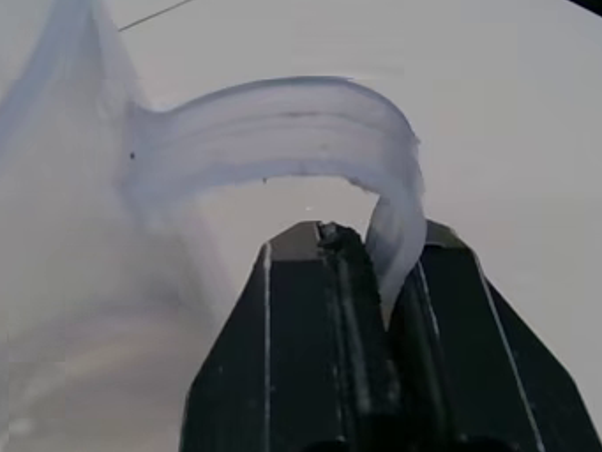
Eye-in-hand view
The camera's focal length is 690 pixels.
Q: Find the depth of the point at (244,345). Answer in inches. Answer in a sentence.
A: The z-distance from the camera to the point at (244,345) is 2.5 inches.
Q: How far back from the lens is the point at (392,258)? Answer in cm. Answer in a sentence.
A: The point at (392,258) appears at a camera distance of 7.1 centimeters.
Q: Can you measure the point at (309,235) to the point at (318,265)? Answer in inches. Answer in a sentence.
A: The estimated distance from the point at (318,265) to the point at (309,235) is 0.2 inches.
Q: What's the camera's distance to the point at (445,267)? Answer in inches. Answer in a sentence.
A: The depth of the point at (445,267) is 2.8 inches.
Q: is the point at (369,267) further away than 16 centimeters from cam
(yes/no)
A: no
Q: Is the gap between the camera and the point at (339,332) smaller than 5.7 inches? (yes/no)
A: yes
